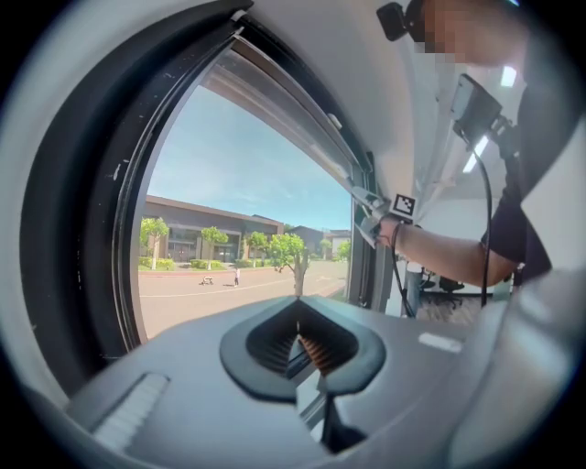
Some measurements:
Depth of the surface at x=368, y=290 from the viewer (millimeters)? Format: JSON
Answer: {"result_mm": 597}
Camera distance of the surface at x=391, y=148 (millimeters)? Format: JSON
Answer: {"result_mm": 604}
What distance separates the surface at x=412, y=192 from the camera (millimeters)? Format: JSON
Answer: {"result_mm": 1032}
